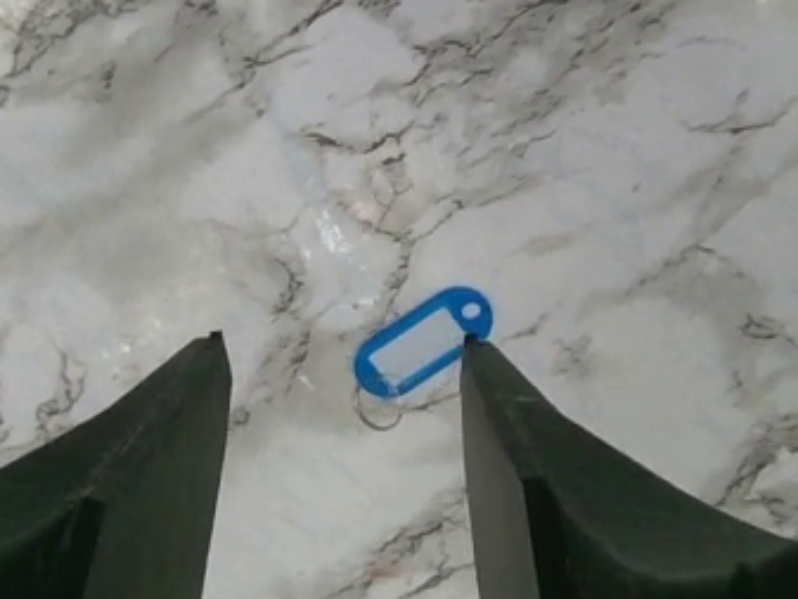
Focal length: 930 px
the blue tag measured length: 1.9 inches.
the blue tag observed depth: 11.8 inches.
